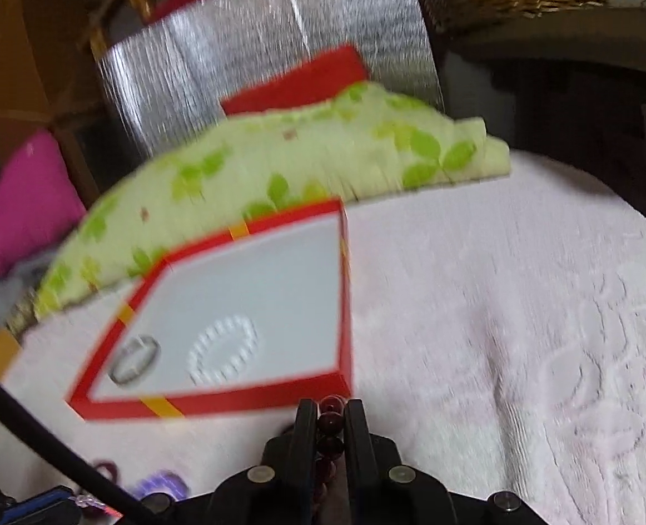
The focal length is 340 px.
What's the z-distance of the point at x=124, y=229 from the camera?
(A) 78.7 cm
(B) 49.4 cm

B

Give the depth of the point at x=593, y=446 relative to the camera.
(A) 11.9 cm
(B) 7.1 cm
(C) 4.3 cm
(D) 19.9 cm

A

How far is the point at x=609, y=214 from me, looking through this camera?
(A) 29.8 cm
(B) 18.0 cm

A

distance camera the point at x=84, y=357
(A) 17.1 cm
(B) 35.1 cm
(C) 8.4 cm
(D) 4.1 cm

B

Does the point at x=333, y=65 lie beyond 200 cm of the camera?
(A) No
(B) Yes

A

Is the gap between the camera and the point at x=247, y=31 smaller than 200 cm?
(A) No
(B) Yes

B

